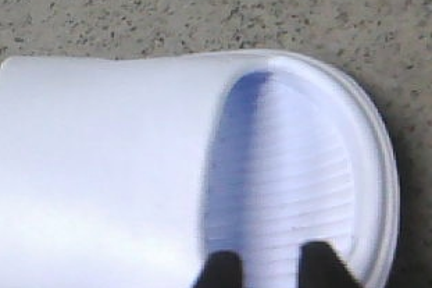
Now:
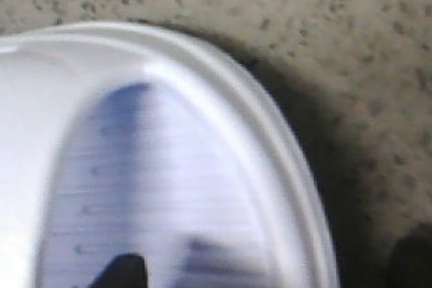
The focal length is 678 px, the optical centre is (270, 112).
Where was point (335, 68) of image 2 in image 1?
[387, 73]
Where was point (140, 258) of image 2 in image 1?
on the gripper
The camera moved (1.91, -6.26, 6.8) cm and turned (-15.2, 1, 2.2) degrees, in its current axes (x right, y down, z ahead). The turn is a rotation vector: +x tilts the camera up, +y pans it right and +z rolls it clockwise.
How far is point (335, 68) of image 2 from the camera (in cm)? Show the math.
Match in image 1: (387, 73)
Lens distortion: small
Without the rotation = (387, 73) rotated by (15.2, -1, -2.2) degrees = (375, -119)
Shift in y = -119 - 68 = -187 px
Pixels from centre = -119 - 112 = -231 px
Depth = (focal length · move down - pixels from centre · move ahead) / shift = (678 · (-6.26) - (-231) · 6.8) / (-187) = (-4244.28 - (-1570.8)) / (-187) = -2673.48 / (-187) = 14.3 cm
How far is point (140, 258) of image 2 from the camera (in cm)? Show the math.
Match in image 1: it moves with the camera, so can't triangulate
Depth ≈ 10.7 cm
